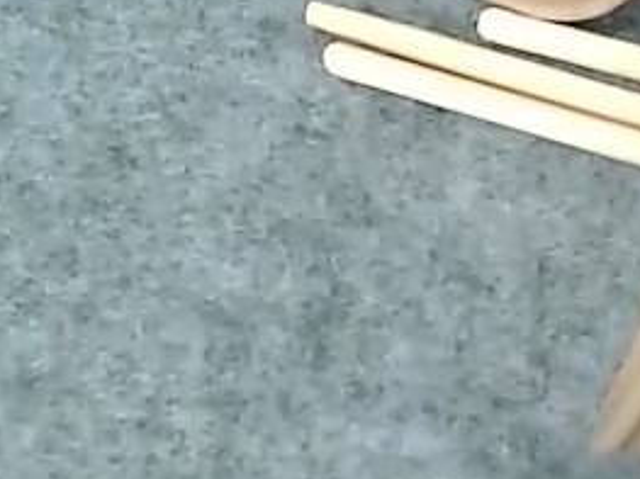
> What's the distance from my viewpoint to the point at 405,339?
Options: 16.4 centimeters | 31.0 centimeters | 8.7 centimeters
16.4 centimeters
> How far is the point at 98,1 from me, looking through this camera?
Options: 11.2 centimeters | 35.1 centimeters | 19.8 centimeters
19.8 centimeters
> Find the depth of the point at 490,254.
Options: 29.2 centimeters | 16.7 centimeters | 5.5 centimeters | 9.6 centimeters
16.7 centimeters
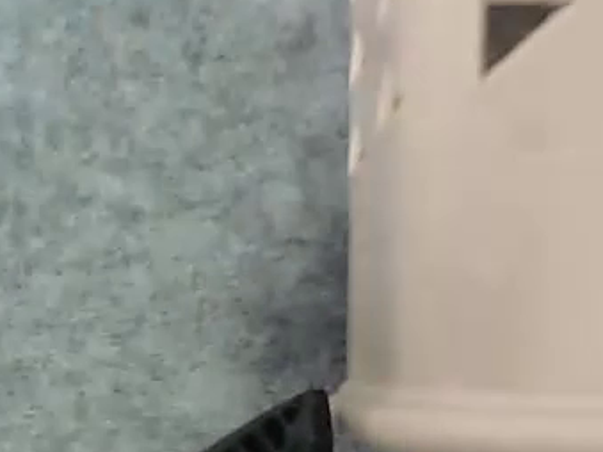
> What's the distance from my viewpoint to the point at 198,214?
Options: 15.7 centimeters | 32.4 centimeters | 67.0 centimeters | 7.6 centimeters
15.7 centimeters
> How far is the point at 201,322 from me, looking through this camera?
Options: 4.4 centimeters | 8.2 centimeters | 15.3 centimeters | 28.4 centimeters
15.3 centimeters
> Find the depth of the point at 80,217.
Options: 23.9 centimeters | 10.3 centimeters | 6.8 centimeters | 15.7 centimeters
15.7 centimeters
